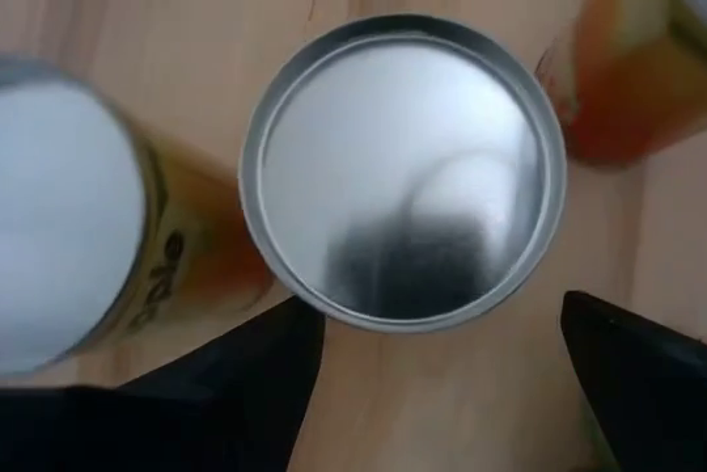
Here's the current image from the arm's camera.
Relative to the end effector, the silver-topped can located at (403,169) falls on the left.
The gripper-frame vertical offset from the gripper line to the silver-topped can located at (403,169) comes out to 0.038 meters up.
